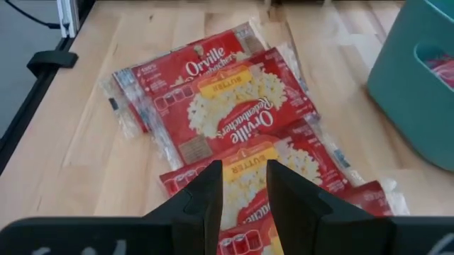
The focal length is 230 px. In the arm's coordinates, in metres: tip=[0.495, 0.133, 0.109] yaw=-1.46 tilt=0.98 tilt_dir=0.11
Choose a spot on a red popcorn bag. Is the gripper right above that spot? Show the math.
Red popcorn bag: at (251, 238)
Where the gripper would land: (238, 220)
Error right in the image ≈ 0.008 m
Error up in the image ≈ -0.015 m
Image right, in the arm's axes = (cos(yaw), sin(yaw)) = (cos(-1.46), sin(-1.46)) = (0.111, -0.994)
Image up, in the arm's axes = (-sin(yaw), cos(yaw)) = (0.994, 0.111)
Move = error right * image right + error up * image up = 0.008 * (0.111, -0.994) + (-0.015) * (0.994, 0.111) = (-0.014, -0.010) m
Goal = tip + move = (0.495, 0.133) + (-0.014, -0.010) = (0.481, 0.123) m
Length of the move = sqrt((-0.014)^2 + (-0.010)^2) = 0.017 m
Lined up (within 0.02 m)? 0.017 < 0.02, so yes
